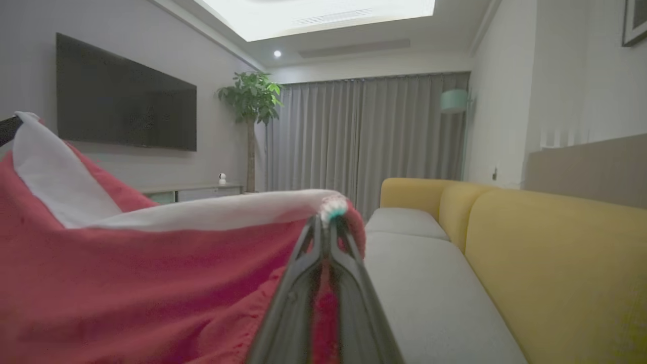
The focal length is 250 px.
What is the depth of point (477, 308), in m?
0.707
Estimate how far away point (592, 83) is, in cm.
127.9
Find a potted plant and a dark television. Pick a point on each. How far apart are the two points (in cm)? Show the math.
Potted plant: pixel (250, 101), depth ≈ 321.7 cm
Dark television: pixel (126, 106), depth ≈ 201.6 cm
Offset in the image plane ≈ 86.5 cm
Depth offset = 321.7 - 201.6 = 120.1 cm
Straight-line distance = sqrt(offset in the image plane^2 + depth offset^2) = sqrt(86.5^2 + 120.1^2) = 148.0 cm
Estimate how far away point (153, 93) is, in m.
2.225
